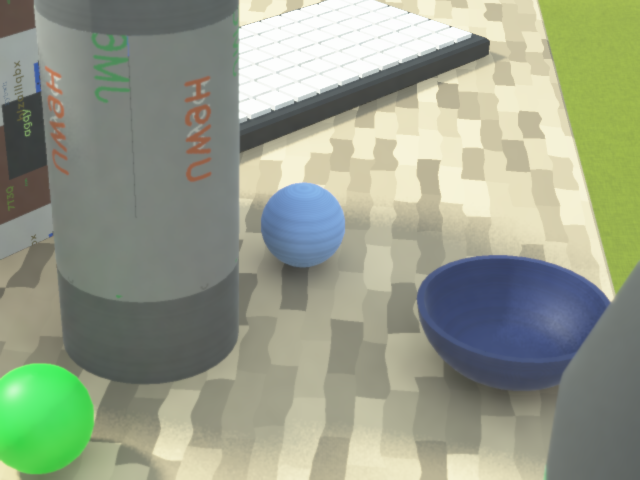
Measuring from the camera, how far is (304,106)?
711mm

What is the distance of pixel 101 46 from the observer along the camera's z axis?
0.421 meters

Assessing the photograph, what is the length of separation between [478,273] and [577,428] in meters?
0.281

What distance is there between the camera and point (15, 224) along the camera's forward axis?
1.879 feet

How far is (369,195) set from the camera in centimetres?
64.5

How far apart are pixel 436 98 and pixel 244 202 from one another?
0.187m

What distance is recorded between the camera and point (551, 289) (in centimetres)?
53.1

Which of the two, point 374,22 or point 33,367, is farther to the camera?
point 374,22

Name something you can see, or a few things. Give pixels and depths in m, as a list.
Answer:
- bowl (508, 319): 0.534 m

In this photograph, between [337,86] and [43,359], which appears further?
[337,86]

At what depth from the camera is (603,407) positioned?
0.818 ft

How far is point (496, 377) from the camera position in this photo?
0.475 metres

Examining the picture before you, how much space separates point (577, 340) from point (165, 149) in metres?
0.197

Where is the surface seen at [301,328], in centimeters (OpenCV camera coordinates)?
(-0.8, 3.9, 53.3)

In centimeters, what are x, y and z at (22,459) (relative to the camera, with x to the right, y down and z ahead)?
(-10.5, 7.7, 42.4)

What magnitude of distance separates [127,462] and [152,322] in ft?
0.190

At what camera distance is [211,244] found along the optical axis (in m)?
0.475

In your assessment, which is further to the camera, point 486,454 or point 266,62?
point 266,62
